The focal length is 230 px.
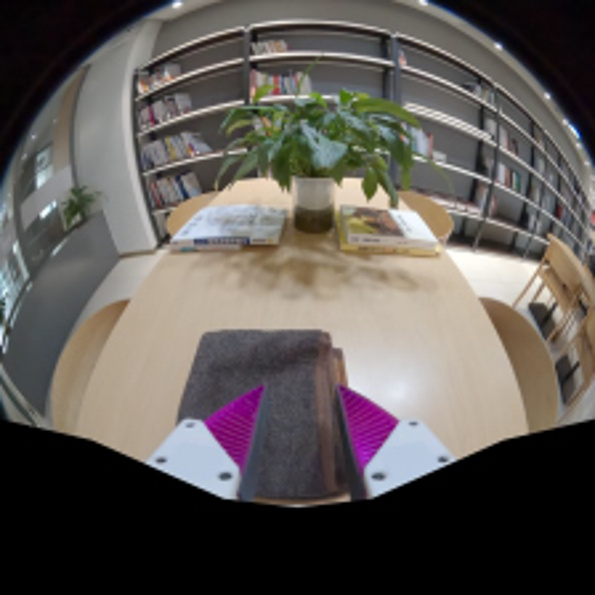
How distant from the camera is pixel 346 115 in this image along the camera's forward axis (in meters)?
0.254

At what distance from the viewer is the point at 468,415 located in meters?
0.197

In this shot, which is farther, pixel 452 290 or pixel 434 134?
pixel 434 134

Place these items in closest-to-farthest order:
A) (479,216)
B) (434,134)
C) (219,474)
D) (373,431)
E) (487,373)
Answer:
(219,474), (373,431), (487,373), (434,134), (479,216)

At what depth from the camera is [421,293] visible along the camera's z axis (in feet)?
1.185

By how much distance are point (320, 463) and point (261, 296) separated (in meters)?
0.264

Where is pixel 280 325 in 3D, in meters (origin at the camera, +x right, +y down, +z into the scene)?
(-0.025, 0.040, 0.324)

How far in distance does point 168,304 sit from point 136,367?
0.434 ft

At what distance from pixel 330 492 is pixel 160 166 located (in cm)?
229.1

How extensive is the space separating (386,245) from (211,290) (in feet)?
1.137

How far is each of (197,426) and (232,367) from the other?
14.5 cm

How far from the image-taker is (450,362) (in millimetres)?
259

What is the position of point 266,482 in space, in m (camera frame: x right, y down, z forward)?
(-0.028, 0.165, 0.155)

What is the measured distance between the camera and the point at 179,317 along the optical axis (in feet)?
1.116

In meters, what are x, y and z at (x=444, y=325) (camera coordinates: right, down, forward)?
(0.228, 0.044, 0.307)

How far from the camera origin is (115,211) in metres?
1.606

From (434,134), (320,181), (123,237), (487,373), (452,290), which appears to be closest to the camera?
(487,373)

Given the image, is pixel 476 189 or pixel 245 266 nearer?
pixel 245 266

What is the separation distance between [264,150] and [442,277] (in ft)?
1.311

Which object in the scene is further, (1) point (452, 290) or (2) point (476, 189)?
(2) point (476, 189)

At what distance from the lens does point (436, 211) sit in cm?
73.7

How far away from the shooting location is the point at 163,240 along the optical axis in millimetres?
2050

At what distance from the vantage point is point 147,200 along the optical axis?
1.669 m
